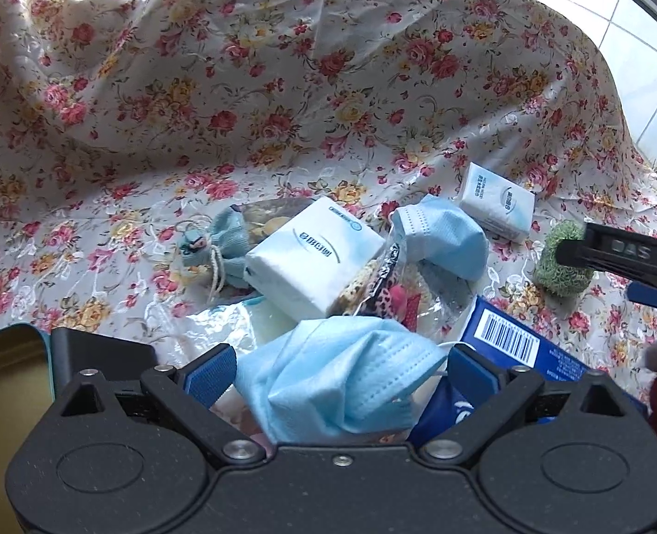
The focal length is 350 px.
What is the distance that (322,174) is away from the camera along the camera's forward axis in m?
0.318

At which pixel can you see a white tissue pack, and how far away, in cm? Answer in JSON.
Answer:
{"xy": [313, 262], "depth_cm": 18.4}

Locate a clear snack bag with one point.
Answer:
(383, 285)

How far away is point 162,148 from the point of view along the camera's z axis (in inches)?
12.32

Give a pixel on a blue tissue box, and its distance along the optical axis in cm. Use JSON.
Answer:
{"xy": [517, 350], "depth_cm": 16.1}

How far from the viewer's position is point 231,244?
21.0 centimetres

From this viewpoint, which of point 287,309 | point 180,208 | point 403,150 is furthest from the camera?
point 403,150

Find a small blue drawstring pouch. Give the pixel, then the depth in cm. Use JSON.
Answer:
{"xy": [228, 248], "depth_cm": 21.0}

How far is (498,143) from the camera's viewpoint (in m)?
0.307

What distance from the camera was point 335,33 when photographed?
0.844ft

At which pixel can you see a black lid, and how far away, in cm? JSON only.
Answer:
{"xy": [101, 354], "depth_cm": 15.4}

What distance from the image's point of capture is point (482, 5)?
0.816 feet

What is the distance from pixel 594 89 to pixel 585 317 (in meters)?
0.299

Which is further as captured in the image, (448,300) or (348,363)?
(448,300)

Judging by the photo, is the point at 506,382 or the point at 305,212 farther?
the point at 305,212

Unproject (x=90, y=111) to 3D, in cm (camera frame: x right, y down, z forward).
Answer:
(-22.6, -14.5, 24.3)

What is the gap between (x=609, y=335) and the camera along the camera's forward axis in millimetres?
234

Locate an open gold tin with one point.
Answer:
(3, 382)

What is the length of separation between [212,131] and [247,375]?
10.33 inches

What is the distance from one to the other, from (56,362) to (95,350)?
0.99 inches

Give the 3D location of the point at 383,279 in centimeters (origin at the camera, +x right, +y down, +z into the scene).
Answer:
(2.9, 0.7, 18.1)

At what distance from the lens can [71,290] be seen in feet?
0.730

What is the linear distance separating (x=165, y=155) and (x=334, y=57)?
195 millimetres
